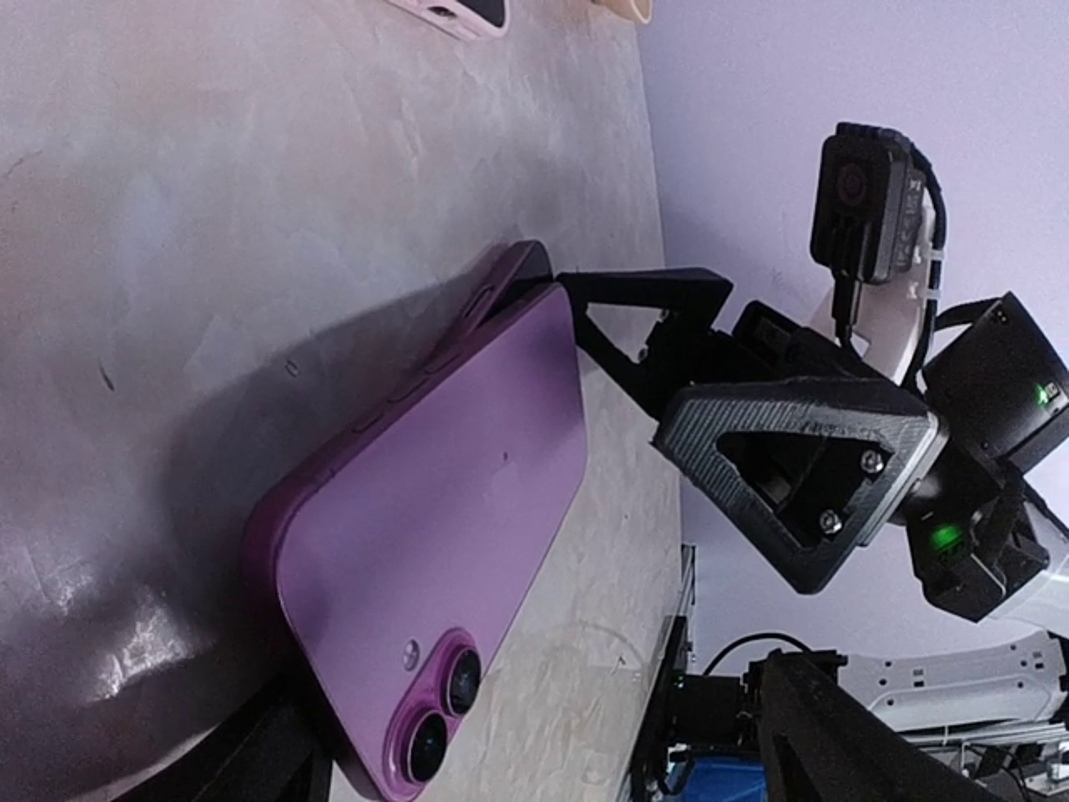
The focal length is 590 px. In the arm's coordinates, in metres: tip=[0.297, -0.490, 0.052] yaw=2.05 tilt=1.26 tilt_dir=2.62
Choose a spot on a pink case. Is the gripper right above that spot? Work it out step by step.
Pink case: pixel (410, 535)
Spot straight below the gripper: (422, 674)
Error right in the picture: about -0.002 m
Error up in the picture: about 0.028 m
Picture right, in the arm's axes = (cos(yaw), sin(yaw)) = (cos(2.05), sin(2.05)) = (-0.461, 0.887)
Picture up, in the arm's axes = (-sin(yaw), cos(yaw)) = (-0.887, -0.461)
Move = error right * picture right + error up * picture up = -0.002 * (-0.461, 0.887) + 0.028 * (-0.887, -0.461) = (-0.024, -0.015) m
New position = tip + move = (0.297, -0.490) + (-0.024, -0.015) = (0.273, -0.505) m
Length of the move = sqrt((-0.024)^2 + (-0.015)^2) = 0.028 m
Lined up (within 0.02 m)? 0.028 >= 0.02, so no
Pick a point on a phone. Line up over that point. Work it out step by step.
Phone: pixel (473, 24)
Spot straight below the gripper: (422, 674)
Error right in the picture: about 0.026 m
Error up in the picture: about 0.161 m
Picture right, in the arm's axes = (cos(yaw), sin(yaw)) = (cos(2.05), sin(2.05)) = (-0.461, 0.887)
Picture up, in the arm's axes = (-sin(yaw), cos(yaw)) = (-0.887, -0.461)
Move = error right * picture right + error up * picture up = 0.026 * (-0.461, 0.887) + 0.161 * (-0.887, -0.461) = (-0.155, -0.051) m
New position = tip + move = (0.297, -0.490) + (-0.155, -0.051) = (0.142, -0.541) m
Length of the move = sqrt((-0.155)^2 + (-0.051)^2) = 0.163 m
Already lined up (within 0.02 m)? 0.163 >= 0.02, so no
